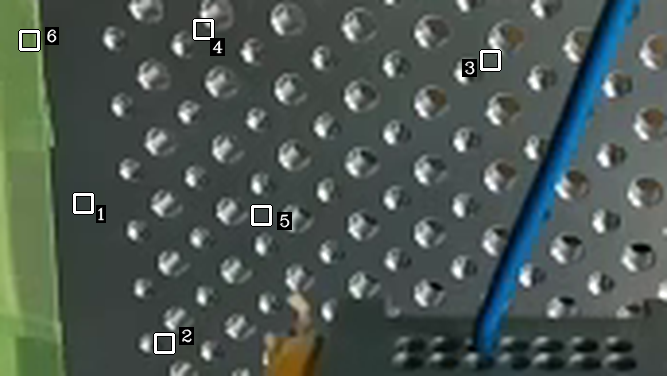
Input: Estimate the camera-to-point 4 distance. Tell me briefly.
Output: The distance between the lens and point 4 is 12.9 inches.
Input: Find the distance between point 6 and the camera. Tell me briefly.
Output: The estimated depth of point 6 from the camera is 13.6 inches.
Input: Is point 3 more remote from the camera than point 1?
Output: No.
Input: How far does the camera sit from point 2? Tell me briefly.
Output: Along the camera's viewing axis, point 2 is 14.9 inches out.
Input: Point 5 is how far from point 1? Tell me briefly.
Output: The direct distance between point 1 and point 5 works out to 2.2 inches.
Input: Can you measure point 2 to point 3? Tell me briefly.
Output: Straight-line distance, point 2 to point 3: 5.7 inches.
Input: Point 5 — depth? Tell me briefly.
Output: The depth of point 5 is 13.7 inches.
